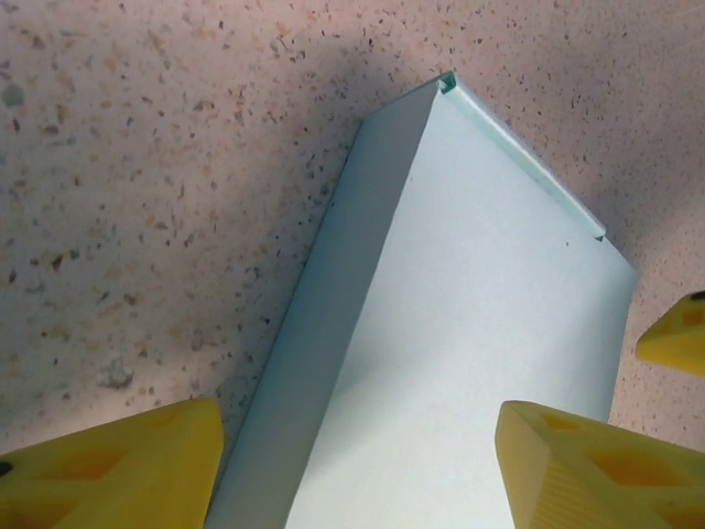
Which is further off, the point at [545, 21] or the point at [396, 431]?
the point at [545, 21]
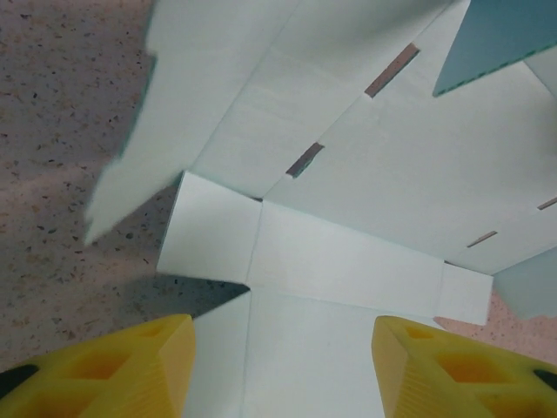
Which is further off, the point at [412, 171] or the point at [159, 348]?
the point at [412, 171]
